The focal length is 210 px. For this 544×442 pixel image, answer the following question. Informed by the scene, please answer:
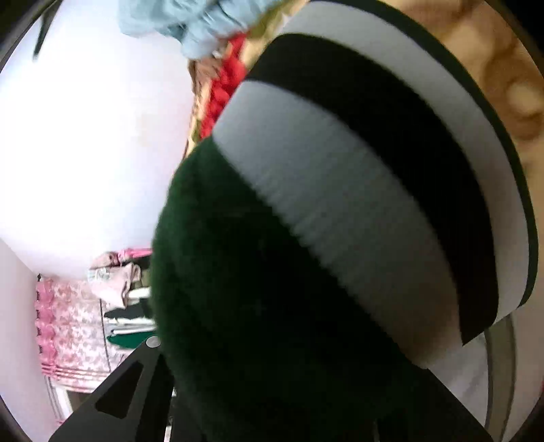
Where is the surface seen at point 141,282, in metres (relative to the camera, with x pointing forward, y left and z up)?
(1.444, 1.039, -0.435)

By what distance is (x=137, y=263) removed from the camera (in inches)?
60.91

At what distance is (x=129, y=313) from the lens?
4.295ft

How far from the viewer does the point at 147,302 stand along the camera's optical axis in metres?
1.379

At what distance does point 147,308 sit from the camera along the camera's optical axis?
1358 mm

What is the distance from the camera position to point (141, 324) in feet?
4.306

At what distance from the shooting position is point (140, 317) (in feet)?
4.299

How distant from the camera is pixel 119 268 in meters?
1.405

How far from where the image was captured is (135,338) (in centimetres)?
128.4

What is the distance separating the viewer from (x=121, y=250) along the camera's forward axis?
4.747ft

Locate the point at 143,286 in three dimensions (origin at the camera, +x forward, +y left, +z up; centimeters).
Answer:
(142.4, 101.1, -46.2)
